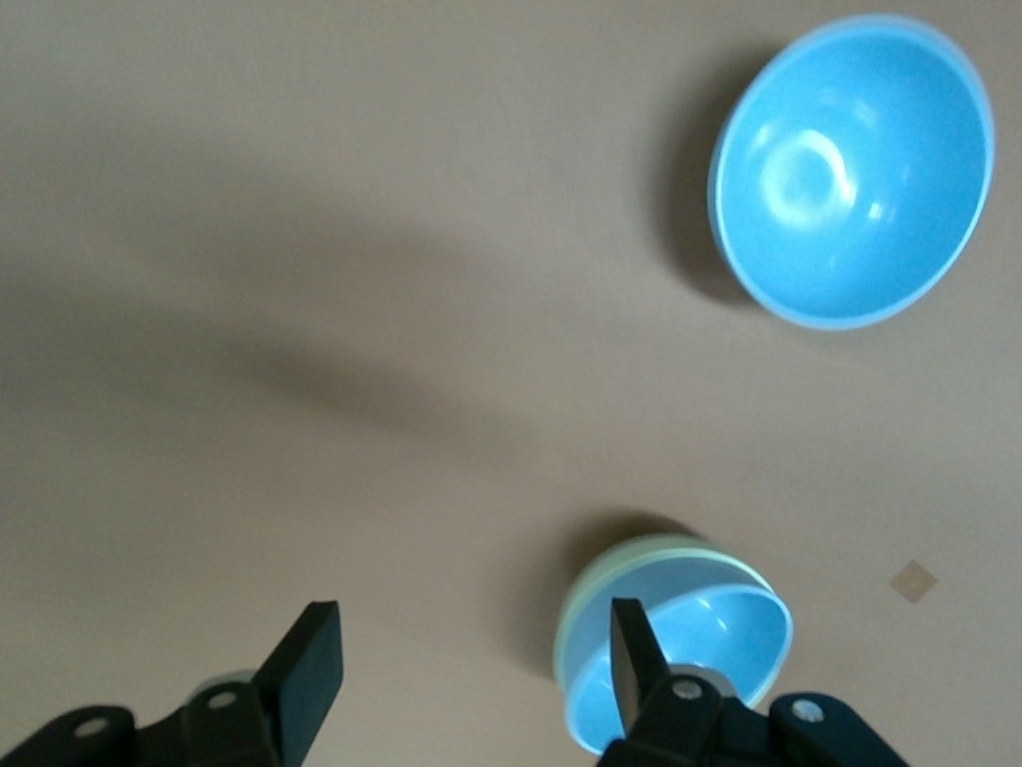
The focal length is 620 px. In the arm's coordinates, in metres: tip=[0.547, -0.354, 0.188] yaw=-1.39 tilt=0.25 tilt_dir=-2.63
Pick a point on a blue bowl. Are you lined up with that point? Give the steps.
Blue bowl: pixel (853, 168)
Going straight down, the gripper lands at: (467, 392)
Error right in the picture ≈ 0.202 m
Error up in the picture ≈ 0.116 m
Picture right, in the arm's axes = (cos(yaw), sin(yaw)) = (cos(-1.39), sin(-1.39)) = (0.180, -0.984)
Picture up, in the arm's axes = (-sin(yaw), cos(yaw)) = (0.984, 0.180)
Move = error right × picture right + error up × picture up = 0.202 × (0.180, -0.984) + 0.116 × (0.984, 0.180) = (0.151, -0.178) m
Target = tip + move = (0.547, -0.354) + (0.151, -0.178) = (0.698, -0.532) m
Length of the move = √(0.151² + (-0.178)²) = 0.233 m
Lined up (within 0.02 m)? 0.233 ≥ 0.02, so no
